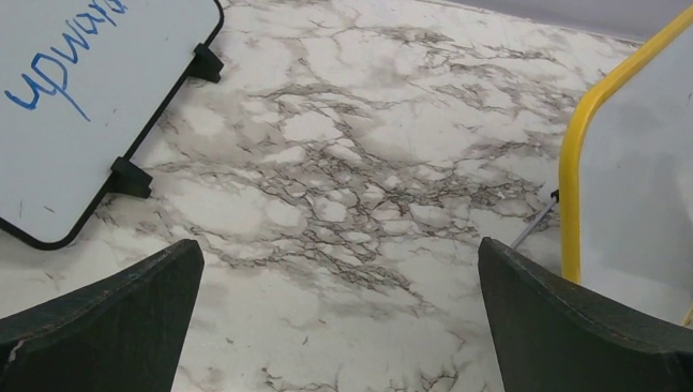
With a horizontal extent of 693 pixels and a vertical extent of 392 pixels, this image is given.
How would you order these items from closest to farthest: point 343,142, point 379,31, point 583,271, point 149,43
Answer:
point 583,271, point 149,43, point 343,142, point 379,31

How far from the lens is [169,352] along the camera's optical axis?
4.99 inches

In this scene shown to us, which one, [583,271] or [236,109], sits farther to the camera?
[236,109]

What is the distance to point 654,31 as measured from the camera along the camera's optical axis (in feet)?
2.194

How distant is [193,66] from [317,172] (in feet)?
0.544

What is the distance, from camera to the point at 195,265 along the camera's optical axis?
0.146 metres

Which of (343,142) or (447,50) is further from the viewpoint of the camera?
(447,50)

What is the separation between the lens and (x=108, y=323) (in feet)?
0.316

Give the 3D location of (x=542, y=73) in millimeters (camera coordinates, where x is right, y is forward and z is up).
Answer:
(250, 579, 156)

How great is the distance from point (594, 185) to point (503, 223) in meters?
0.255

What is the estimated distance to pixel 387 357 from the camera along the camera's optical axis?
0.355 m

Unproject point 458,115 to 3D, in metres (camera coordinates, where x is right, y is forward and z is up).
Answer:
(0.126, 0.511, 0.090)

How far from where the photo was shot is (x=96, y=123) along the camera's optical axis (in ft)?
1.188

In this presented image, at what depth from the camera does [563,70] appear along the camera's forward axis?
59.2 centimetres

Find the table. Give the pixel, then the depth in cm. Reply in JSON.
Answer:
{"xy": [342, 272], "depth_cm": 38.6}

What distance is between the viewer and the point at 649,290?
0.289 metres

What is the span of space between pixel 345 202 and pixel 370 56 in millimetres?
207

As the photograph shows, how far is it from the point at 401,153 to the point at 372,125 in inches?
1.71
